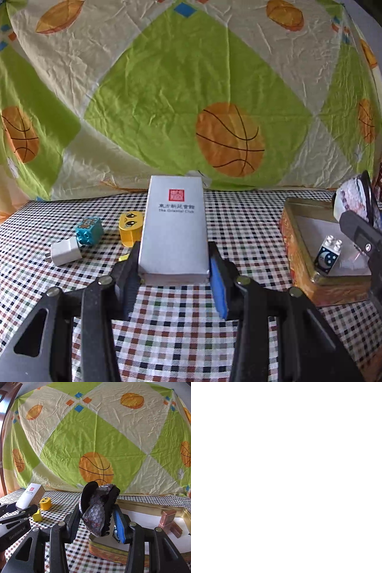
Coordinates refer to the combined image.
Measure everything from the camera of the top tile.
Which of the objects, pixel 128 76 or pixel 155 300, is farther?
pixel 128 76

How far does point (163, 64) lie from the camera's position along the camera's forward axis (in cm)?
28.4

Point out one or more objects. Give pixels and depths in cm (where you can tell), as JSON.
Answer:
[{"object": "checked tablecloth", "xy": [33, 294], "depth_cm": 13.7}, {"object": "white box", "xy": [174, 232], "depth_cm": 10.7}, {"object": "white moon brick", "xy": [328, 254]}]

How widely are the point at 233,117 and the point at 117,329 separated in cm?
39.2

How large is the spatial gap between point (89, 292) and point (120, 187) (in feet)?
1.227

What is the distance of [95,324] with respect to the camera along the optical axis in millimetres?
43

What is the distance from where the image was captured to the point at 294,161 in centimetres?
39.4

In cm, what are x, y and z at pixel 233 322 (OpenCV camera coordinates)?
(4.7, 13.2, 14.4)

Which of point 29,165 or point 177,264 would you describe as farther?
point 29,165

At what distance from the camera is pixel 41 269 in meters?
0.180

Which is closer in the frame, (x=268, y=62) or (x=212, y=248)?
(x=212, y=248)

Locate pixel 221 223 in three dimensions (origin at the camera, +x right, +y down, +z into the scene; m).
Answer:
(0.056, 0.058, 0.317)

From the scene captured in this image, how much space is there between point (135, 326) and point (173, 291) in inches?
2.45

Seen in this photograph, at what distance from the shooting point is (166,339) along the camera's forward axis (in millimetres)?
125

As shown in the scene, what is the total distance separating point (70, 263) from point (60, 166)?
259 millimetres

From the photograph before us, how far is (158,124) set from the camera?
33.4 centimetres

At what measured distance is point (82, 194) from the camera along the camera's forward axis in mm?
383

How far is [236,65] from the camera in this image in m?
0.298
